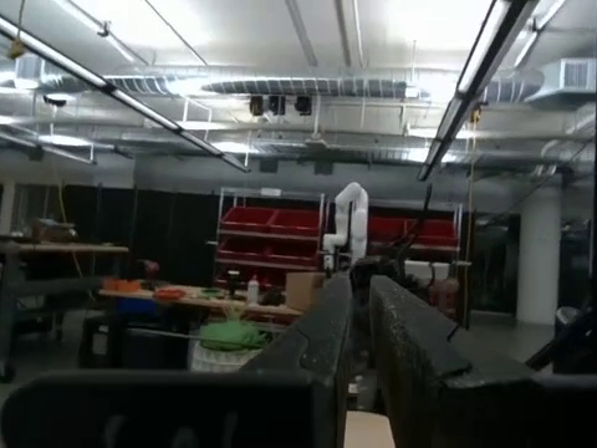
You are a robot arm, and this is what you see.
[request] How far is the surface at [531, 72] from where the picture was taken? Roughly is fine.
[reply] I'd say 343 cm.
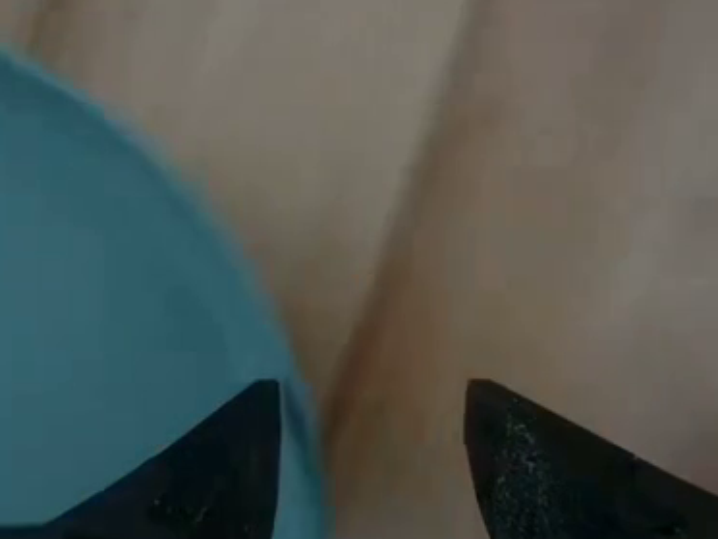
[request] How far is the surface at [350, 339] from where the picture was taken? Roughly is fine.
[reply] I'd say 12 cm.
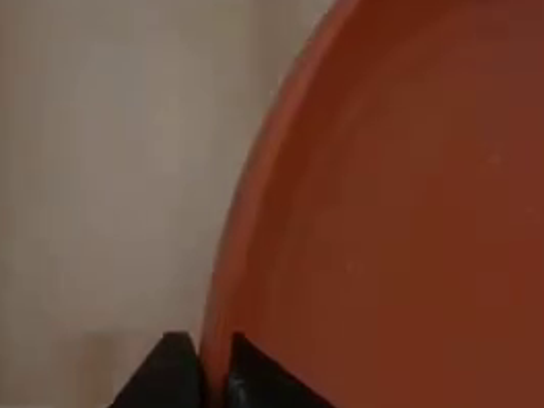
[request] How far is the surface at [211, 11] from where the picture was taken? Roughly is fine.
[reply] I'd say 29 cm.
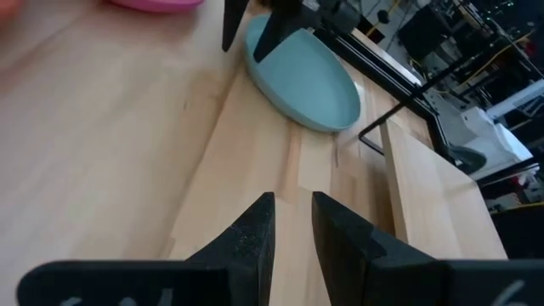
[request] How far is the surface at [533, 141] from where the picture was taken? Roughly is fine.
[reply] I'd say 306 cm.
